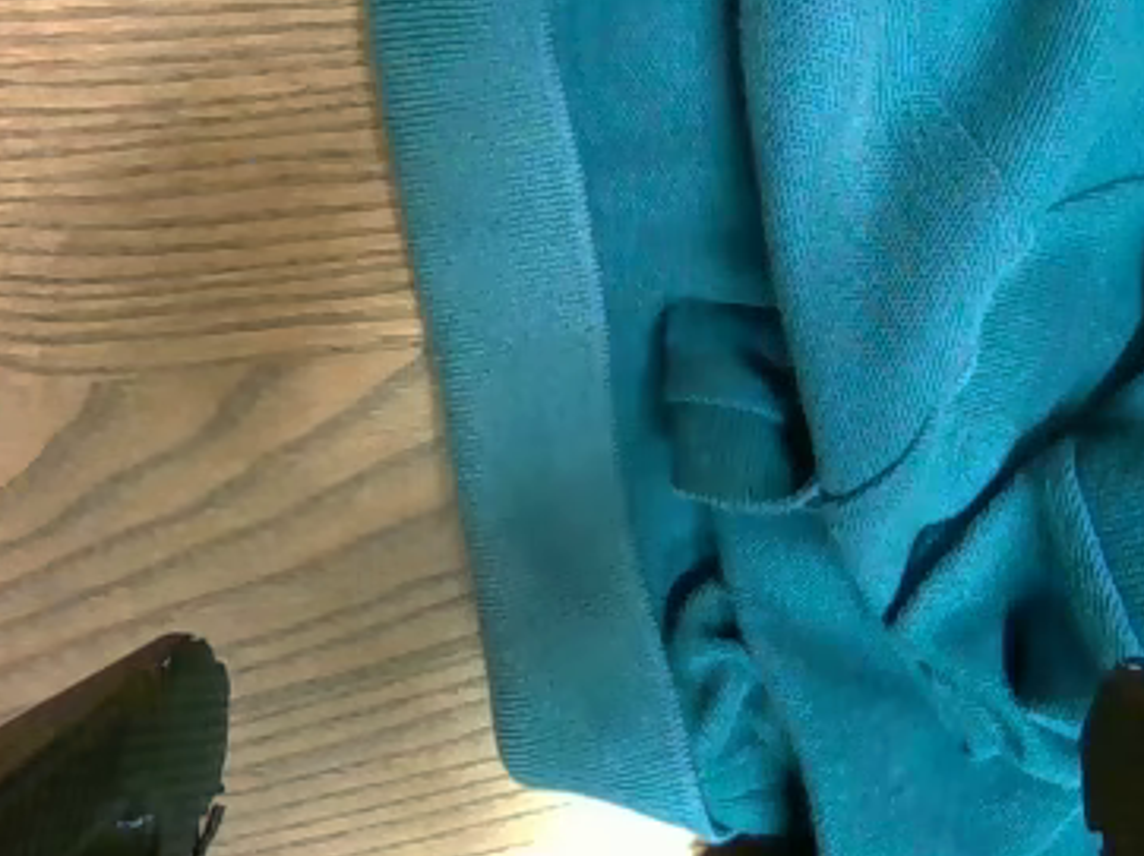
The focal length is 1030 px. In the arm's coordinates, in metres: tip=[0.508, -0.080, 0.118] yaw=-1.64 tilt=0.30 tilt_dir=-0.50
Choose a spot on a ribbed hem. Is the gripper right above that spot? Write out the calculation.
Ribbed hem: pixel (567, 393)
Spot straight below the gripper: (589, 400)
Gap right in the image ~ -0.004 m
Gap up in the image ~ 0.002 m
Image right, in the arm's axes = (cos(yaw), sin(yaw)) = (cos(-1.64), sin(-1.64)) = (-0.069, -0.998)
Image up, in the arm's axes = (-sin(yaw), cos(yaw)) = (0.998, -0.069)
Move = gap right * image right + gap up * image up = -0.004 * (-0.069, -0.998) + 0.002 * (0.998, -0.069) = (0.002, 0.004) m
New position = tip + move = (0.508, -0.080) + (0.002, 0.004) = (0.510, -0.076) m
Length of the move = sqrt(0.002**2 + 0.004**2) = 0.004 m
Lined up (within 0.02 m)? 0.004 < 0.02, so yes
